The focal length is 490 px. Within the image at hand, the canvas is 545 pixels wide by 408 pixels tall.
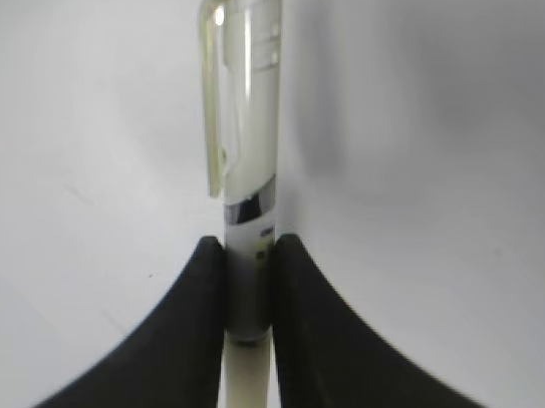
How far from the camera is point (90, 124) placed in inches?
5.89

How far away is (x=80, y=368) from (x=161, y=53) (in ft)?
0.39

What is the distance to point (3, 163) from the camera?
0.508 feet

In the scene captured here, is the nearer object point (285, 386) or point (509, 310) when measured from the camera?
point (285, 386)

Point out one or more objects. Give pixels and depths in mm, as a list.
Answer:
- translucent pale pen (253, 149): 101 mm

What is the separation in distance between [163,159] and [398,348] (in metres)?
0.11

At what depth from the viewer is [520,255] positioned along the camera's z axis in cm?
16.7

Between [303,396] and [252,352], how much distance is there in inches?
1.96

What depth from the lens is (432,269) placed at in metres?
0.17

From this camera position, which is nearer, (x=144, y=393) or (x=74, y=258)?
(x=144, y=393)

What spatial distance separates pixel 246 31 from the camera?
92 millimetres

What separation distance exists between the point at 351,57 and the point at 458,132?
40 mm

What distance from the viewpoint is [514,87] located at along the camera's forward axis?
145mm

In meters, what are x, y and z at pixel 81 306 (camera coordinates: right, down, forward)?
(-0.067, 0.036, 0.175)

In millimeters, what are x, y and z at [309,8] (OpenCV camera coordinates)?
(10, -55, 135)

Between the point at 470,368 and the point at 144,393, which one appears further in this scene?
the point at 470,368

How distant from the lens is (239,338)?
0.12m

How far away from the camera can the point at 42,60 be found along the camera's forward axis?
142mm
